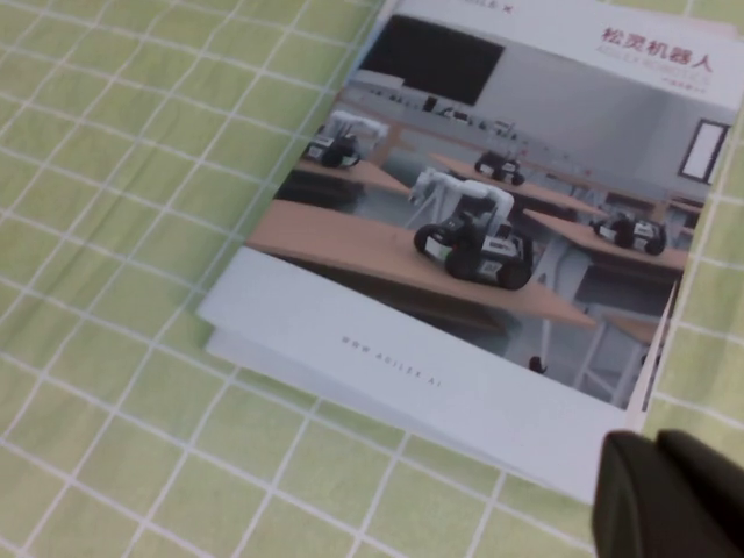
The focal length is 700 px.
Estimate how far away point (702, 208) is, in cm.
38.2
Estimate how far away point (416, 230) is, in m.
0.383
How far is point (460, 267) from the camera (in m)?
0.372
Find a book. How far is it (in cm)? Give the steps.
Location: (460, 267)
Edges: (318, 130), (682, 273)
Size in pixels = √((682 - 318)² + (273 - 130)²) = 391 px
Physical size ≈ 21.8 cm
Distance = focal length × physical size / size in pixels = 700 × 21.8 / 391 = 39.0 cm
